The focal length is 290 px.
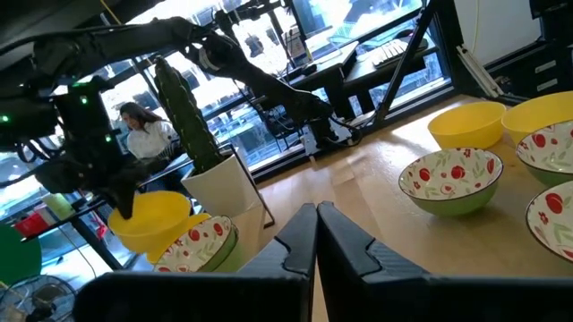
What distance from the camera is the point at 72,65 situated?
0.395m

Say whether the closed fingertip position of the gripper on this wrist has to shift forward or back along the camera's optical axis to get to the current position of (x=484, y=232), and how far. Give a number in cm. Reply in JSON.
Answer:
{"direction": "forward", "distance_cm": 21.8}

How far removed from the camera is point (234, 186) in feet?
1.878

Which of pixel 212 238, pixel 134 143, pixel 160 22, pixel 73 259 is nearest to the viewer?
pixel 212 238

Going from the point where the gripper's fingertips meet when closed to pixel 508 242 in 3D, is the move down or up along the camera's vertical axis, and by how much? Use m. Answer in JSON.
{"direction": "down", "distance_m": 0.065}

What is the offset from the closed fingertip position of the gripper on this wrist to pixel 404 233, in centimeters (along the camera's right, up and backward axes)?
(14.3, -7.3, -27.4)

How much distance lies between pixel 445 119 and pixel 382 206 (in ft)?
0.733

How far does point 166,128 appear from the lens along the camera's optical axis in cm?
249.1

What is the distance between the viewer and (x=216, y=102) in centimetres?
328.3

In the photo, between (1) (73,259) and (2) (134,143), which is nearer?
(2) (134,143)

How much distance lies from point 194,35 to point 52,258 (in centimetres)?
366.9

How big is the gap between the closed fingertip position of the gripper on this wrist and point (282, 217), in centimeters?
46.7

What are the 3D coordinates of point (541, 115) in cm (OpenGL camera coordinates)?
(38.0, 7.2, -43.2)

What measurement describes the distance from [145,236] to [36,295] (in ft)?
7.761

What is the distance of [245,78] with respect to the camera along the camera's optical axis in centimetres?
61.7

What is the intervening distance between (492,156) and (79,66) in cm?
55.9

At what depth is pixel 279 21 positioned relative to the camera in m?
1.469

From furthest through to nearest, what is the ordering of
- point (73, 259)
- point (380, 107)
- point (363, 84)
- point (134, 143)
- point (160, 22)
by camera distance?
point (73, 259) → point (134, 143) → point (363, 84) → point (380, 107) → point (160, 22)

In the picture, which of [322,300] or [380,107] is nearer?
[322,300]

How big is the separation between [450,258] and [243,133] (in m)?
3.175

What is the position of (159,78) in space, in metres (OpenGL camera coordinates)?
(-0.243, 0.161, -0.541)

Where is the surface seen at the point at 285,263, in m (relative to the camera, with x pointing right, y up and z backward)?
(-0.001, -0.021, -0.061)

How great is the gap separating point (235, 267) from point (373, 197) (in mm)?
257

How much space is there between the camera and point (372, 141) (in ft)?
2.280

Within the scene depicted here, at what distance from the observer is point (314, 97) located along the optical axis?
0.718 meters

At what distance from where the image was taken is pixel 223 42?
56.0 centimetres
